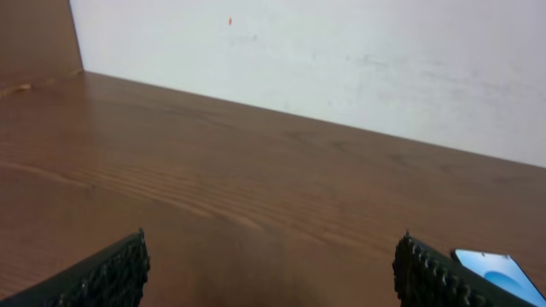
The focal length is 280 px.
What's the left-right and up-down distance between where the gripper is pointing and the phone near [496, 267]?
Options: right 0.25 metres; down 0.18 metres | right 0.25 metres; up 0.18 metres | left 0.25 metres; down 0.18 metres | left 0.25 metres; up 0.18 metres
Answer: right 0.25 metres; down 0.18 metres
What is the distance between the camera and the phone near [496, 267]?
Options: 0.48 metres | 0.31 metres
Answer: 0.31 metres
